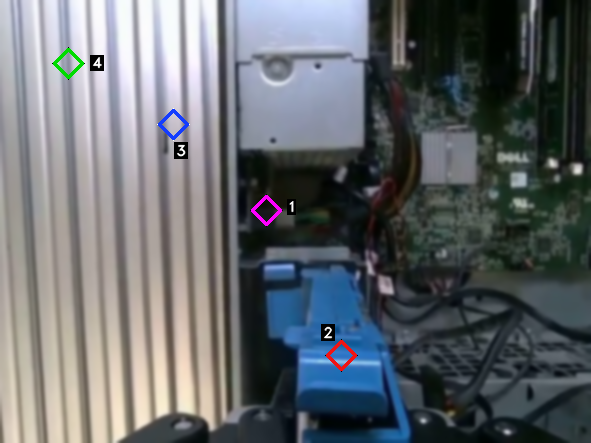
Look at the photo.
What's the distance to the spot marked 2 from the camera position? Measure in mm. 108
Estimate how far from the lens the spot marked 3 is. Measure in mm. 405
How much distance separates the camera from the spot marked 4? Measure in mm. 401
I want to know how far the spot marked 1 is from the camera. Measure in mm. 271
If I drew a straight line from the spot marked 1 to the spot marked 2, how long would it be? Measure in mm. 169
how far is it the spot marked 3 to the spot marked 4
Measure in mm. 102
